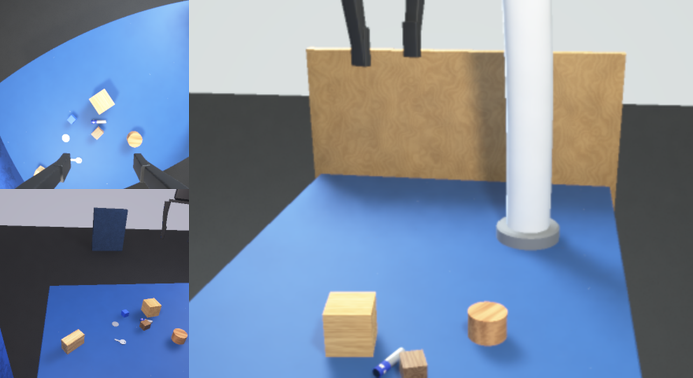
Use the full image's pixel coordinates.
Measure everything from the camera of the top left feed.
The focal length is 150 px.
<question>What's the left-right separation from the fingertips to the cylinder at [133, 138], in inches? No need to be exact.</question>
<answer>4 inches right</answer>
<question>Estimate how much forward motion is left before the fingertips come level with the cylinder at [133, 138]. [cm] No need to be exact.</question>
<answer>28 centimetres</answer>
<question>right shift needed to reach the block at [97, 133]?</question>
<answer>no</answer>
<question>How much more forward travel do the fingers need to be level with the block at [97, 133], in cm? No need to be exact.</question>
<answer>28 centimetres</answer>
